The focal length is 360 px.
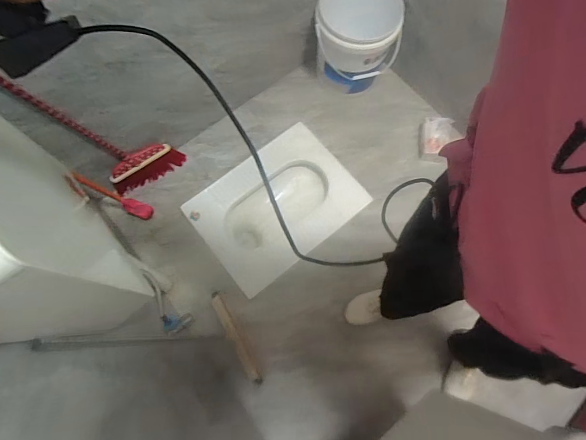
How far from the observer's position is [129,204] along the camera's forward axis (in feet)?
4.124

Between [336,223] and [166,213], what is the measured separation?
0.628 meters

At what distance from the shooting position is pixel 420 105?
1.451 m

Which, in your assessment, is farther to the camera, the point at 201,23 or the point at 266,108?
the point at 266,108

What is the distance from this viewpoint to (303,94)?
1448mm

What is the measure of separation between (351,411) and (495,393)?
1.433ft

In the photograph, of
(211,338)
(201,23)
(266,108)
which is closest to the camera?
(201,23)

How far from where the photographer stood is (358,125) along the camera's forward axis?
143.5cm

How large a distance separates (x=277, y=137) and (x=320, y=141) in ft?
0.556

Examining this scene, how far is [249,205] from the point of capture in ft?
4.564

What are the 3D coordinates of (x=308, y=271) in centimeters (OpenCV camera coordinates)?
(5.1, 17.4, 121.6)

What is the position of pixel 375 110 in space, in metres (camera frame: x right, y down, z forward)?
(0.335, -0.448, 1.453)

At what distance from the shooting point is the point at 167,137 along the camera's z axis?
1.288 metres

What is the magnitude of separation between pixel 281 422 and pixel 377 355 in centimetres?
37.1

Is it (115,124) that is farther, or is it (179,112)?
(179,112)

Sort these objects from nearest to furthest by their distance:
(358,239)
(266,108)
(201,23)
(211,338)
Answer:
(201,23), (211,338), (358,239), (266,108)

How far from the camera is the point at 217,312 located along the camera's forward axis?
3.905ft

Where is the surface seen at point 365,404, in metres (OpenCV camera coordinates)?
(0.231, 0.587, 1.135)

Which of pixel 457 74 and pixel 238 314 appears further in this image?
pixel 457 74

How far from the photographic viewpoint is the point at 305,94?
1448 millimetres

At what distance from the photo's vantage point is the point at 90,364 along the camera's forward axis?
611mm

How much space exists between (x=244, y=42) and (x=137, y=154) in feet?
1.720

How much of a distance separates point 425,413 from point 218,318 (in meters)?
0.679
